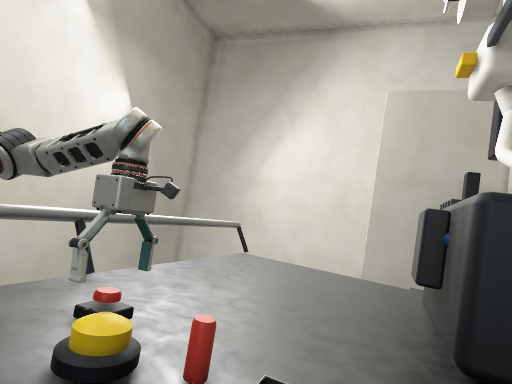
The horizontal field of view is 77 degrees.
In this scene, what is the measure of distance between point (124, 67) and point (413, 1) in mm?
2479

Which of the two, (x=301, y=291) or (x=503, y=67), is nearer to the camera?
(x=301, y=291)

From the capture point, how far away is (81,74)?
2.299 metres

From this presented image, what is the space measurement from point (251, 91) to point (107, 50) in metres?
1.511

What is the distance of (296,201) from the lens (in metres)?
3.178

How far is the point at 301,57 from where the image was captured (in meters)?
3.341

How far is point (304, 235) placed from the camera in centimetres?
310.8

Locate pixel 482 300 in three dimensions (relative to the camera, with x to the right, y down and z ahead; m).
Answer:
(0.408, 0.195, 0.578)

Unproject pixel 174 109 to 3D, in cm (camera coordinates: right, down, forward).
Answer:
(-83.5, -84.5, 328.6)

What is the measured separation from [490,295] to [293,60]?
10.519 feet

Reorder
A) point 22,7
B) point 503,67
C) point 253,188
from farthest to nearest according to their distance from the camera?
point 253,188, point 22,7, point 503,67

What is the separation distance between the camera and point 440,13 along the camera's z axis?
9.161 ft

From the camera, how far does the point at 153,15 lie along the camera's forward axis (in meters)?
2.860

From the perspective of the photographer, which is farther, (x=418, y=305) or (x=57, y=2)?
(x=57, y=2)

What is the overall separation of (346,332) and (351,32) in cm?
317.9

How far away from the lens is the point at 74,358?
388 millimetres

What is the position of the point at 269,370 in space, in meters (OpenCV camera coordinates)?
(0.021, 0.276, 0.496)

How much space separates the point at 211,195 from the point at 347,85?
1802 millimetres

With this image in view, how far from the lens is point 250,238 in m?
3.313

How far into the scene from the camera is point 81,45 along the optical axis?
7.452ft

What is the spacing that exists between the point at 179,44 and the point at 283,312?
3.126 m

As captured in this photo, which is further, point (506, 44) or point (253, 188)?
point (253, 188)

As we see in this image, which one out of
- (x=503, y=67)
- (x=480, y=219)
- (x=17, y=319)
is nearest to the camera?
(x=17, y=319)
